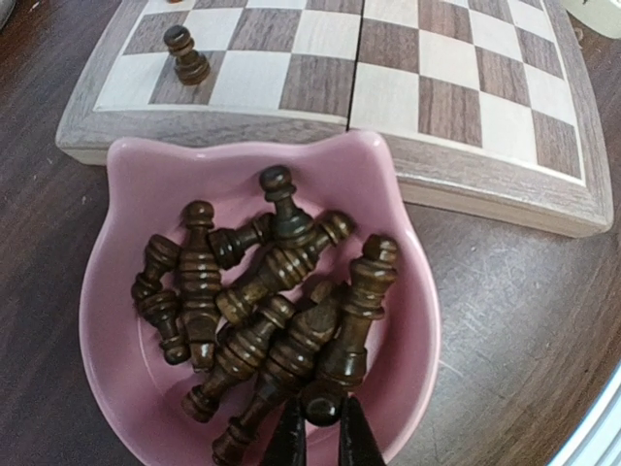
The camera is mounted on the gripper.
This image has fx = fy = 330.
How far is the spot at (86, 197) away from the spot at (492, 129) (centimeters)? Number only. 20.0
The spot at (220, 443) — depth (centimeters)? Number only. 10.3
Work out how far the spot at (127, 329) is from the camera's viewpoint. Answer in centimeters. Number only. 11.5
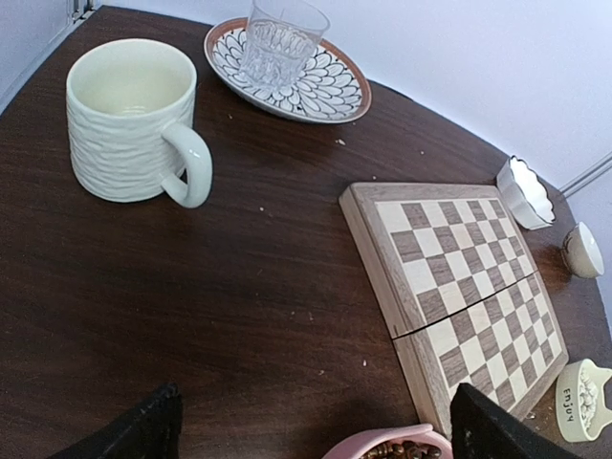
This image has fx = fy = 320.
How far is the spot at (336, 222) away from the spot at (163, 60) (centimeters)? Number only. 20.3
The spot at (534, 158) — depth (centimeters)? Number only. 64.7
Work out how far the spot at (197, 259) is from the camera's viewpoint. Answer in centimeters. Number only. 22.4
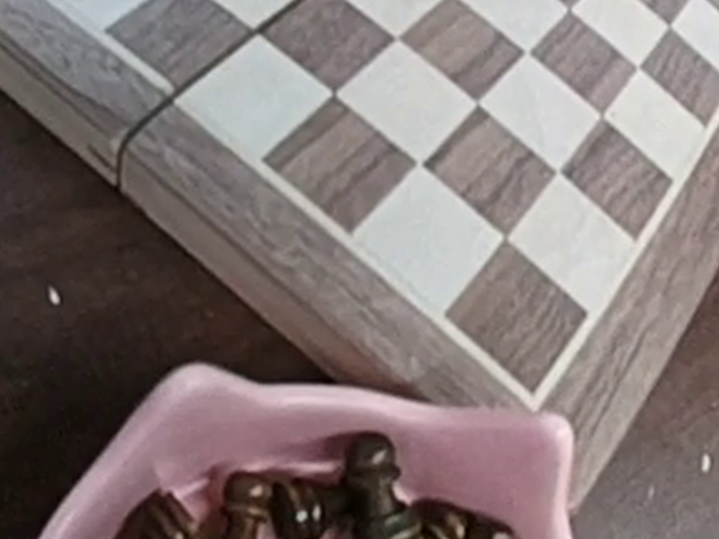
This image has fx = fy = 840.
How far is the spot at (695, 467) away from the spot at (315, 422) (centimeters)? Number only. 13.1
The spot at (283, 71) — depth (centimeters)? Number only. 22.3
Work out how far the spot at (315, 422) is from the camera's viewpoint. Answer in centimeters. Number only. 17.5
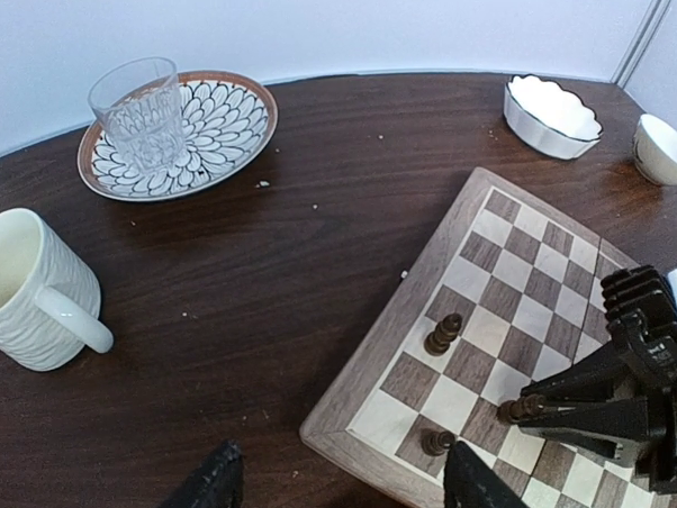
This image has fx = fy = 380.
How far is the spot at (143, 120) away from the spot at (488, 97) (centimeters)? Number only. 43.1
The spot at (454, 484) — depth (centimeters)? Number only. 7.9
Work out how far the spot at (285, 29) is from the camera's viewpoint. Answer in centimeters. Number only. 41.0
